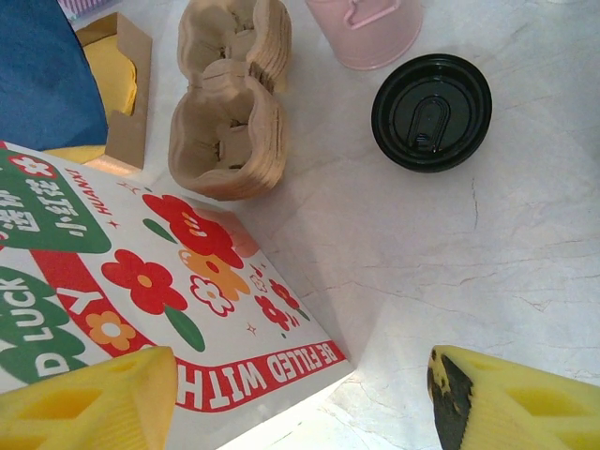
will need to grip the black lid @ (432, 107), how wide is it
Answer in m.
My estimate is 0.089 m.
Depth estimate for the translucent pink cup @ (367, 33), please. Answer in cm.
I'd say 31.6 cm.
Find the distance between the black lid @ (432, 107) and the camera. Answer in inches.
Roughly 11.9 in from the viewpoint.
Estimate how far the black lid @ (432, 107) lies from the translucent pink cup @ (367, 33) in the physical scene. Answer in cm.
The distance is about 8.6 cm.
